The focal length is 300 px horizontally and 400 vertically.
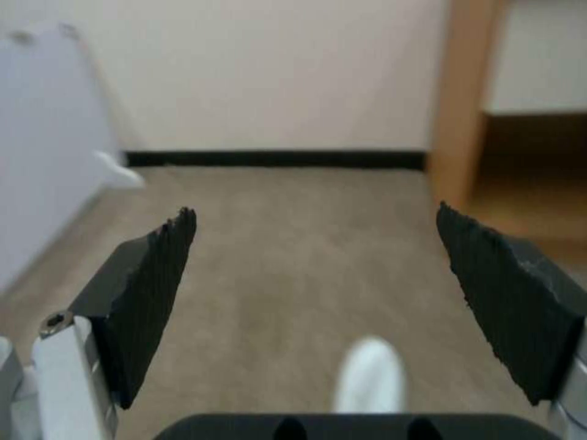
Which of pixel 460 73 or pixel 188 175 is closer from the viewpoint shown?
pixel 460 73

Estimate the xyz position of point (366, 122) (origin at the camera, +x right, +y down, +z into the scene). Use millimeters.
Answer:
(226, -231, 929)

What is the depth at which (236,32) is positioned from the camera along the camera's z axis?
0.87m

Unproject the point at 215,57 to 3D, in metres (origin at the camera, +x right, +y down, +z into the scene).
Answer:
(-0.245, -0.380, 0.920)

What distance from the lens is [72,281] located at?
2.617ft

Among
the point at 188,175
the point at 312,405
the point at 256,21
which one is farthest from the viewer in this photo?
the point at 188,175

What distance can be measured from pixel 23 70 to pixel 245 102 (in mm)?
609

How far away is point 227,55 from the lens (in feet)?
2.99

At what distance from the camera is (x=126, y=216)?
0.96 metres

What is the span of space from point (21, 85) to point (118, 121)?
12.00 inches

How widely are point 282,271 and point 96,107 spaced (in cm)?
82.9

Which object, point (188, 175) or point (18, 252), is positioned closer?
point (18, 252)

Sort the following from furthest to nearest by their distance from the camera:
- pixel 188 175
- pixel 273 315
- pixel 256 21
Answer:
pixel 188 175
pixel 256 21
pixel 273 315

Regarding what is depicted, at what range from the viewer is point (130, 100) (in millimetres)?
1050

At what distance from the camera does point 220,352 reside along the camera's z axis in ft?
2.03

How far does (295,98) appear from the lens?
93.5cm

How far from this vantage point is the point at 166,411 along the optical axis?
55.1 centimetres

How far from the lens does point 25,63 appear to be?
823 mm

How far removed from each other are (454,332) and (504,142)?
51.7 cm

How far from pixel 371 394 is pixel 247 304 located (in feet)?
1.02

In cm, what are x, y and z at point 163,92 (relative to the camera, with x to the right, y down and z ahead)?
(-44.6, -32.9, 101.0)

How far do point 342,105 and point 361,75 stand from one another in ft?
0.29

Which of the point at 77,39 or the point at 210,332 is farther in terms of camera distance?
the point at 77,39
